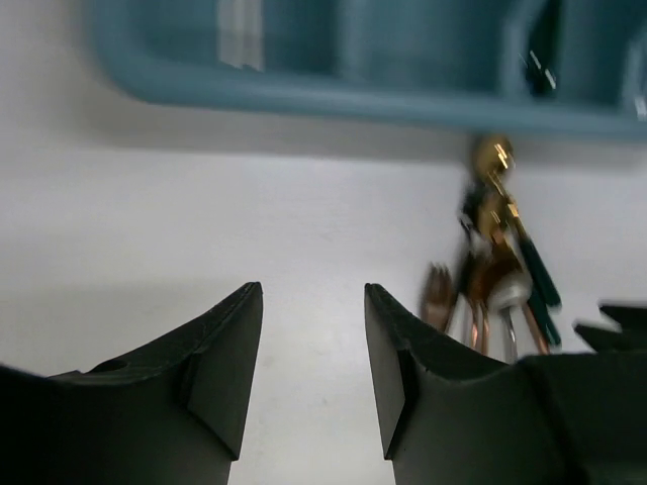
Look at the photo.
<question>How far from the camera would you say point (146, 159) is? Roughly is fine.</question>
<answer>26 centimetres.</answer>
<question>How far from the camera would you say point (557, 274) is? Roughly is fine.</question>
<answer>39 centimetres.</answer>
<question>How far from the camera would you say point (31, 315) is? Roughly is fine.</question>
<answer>25 centimetres.</answer>
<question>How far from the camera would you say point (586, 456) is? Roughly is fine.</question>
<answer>3 centimetres.</answer>
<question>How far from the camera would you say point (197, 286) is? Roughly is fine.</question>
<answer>28 centimetres.</answer>
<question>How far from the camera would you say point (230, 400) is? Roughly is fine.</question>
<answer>10 centimetres.</answer>
